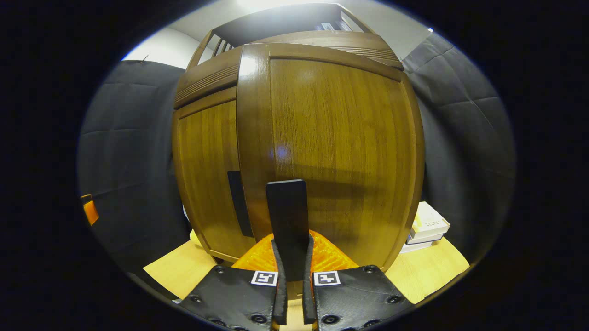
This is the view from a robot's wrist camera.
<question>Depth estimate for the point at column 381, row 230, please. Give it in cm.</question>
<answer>14.2</answer>
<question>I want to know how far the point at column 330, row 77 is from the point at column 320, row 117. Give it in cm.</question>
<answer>5.2</answer>
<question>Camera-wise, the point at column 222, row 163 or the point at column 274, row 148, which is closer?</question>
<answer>point at column 274, row 148</answer>
